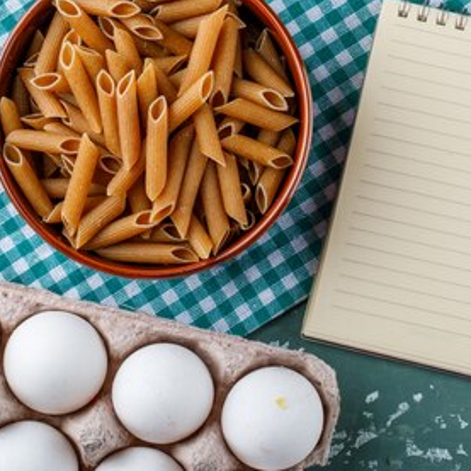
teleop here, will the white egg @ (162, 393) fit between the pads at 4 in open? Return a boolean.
True
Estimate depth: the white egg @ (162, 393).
About 25.4 in
